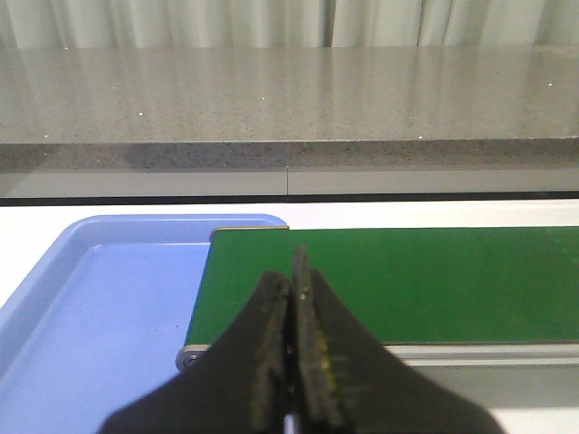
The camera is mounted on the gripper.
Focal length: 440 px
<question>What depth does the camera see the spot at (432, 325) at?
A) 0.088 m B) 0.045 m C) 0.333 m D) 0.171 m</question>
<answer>C</answer>
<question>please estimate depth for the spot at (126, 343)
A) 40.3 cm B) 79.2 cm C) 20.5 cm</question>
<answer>A</answer>
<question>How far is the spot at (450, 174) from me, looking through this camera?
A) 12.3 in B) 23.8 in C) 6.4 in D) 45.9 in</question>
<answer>B</answer>
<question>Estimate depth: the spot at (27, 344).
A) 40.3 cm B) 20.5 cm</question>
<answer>A</answer>
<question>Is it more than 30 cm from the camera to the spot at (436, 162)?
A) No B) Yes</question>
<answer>B</answer>
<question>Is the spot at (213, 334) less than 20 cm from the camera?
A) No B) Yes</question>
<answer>A</answer>
